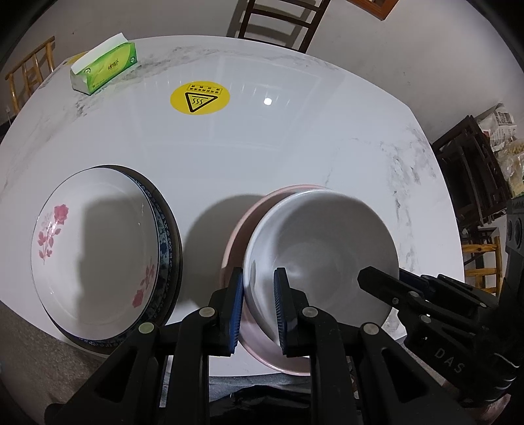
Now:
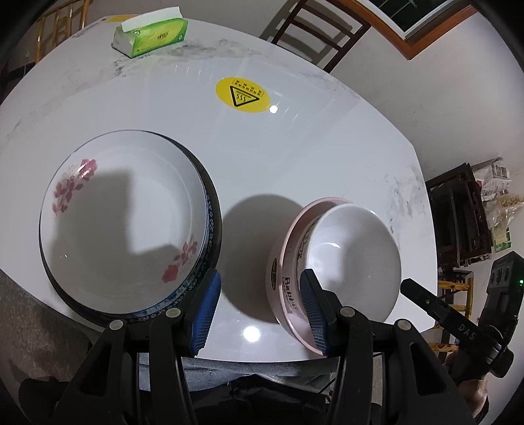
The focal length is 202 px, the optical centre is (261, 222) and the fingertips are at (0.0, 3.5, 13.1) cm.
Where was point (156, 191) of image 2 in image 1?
[118, 219]
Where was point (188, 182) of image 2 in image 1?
[139, 205]
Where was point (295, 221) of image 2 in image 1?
[241, 221]
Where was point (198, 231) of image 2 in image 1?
[154, 254]
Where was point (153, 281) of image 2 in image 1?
[126, 307]
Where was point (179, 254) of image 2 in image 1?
[144, 279]
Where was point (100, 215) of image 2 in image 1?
[78, 252]
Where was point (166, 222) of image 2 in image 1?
[131, 249]
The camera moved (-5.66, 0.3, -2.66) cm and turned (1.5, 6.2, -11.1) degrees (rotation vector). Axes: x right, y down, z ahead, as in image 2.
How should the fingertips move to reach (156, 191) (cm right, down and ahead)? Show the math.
Match in image 1: (118, 219)
Lens distortion: too large to triangulate
Estimated depth ≈ 18.4 cm
Right of the camera ≈ -10.7 cm
Down from the camera ≈ -3.2 cm
From the fingertips = (right, down, depth) - fingertips = (-10.7, -3.2, 18.4) - (0.0, 3.5, 13.1) = (-10.7, -6.7, 5.3) cm
Would the fingertips close on that exact spot? no
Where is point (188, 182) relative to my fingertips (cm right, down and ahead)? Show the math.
Match in image 1: (139, 205)
Lens distortion: too large to triangulate
Estimated depth ≈ 17.5 cm
Right of the camera ≈ -6.7 cm
Down from the camera ≈ -3.7 cm
From the fingertips = (right, down, depth) - fingertips = (-6.7, -3.7, 17.5) - (0.0, 3.5, 13.1) = (-6.7, -7.2, 4.4) cm
Would the fingertips close on that exact spot? no
